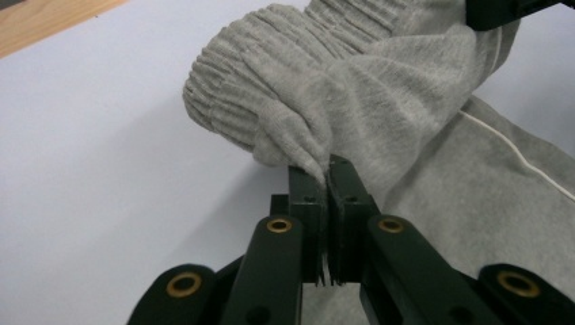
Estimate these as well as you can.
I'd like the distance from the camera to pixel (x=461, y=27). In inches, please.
5.7

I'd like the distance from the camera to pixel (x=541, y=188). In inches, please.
8.4

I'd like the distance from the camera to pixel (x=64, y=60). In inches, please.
9.7

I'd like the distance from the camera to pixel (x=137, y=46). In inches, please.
10.2

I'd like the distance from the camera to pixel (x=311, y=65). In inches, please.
4.0

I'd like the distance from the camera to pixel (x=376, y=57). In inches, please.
4.6

